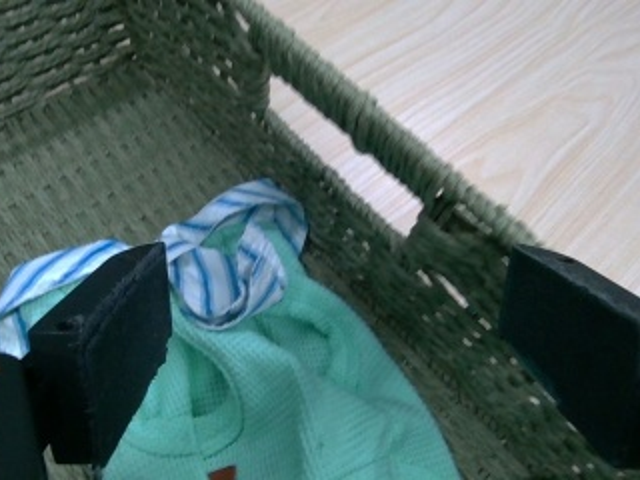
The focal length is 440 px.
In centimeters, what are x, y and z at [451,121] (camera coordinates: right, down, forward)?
(8.6, -7.8, 29.0)

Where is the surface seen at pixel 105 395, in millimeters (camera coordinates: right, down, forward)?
(-35, 25, 68)

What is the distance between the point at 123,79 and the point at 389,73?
17.9cm

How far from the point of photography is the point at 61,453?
0.216 ft

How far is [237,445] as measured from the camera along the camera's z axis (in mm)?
174

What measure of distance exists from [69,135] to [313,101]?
0.186 meters

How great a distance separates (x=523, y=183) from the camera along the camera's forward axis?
0.271 metres

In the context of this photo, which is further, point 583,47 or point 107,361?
point 583,47

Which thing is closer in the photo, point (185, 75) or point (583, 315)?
point (583, 315)

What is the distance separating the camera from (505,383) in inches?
6.55

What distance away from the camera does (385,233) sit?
16.6 cm

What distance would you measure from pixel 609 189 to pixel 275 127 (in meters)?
0.217

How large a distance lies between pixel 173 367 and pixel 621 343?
0.165m

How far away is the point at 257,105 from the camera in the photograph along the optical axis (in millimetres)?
186

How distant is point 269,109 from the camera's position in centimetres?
18.4

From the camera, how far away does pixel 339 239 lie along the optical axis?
202 mm

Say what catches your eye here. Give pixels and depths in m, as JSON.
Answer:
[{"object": "blue-and-white striped collar", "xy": [225, 257], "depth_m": 0.193}]

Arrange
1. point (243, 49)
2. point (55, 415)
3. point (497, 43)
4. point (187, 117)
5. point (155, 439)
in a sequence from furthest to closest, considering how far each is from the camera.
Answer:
point (497, 43) → point (187, 117) → point (155, 439) → point (243, 49) → point (55, 415)
